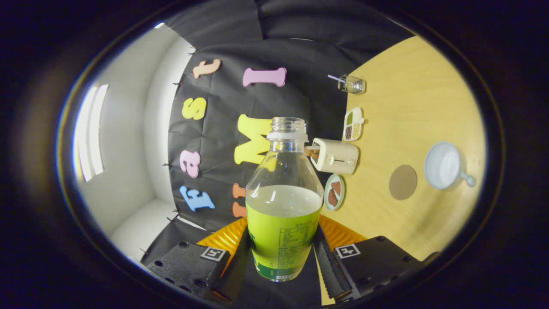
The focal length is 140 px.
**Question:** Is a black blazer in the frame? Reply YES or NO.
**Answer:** NO.

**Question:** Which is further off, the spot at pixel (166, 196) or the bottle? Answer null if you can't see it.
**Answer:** spot at pixel (166, 196)

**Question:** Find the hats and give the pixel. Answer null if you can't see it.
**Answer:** null

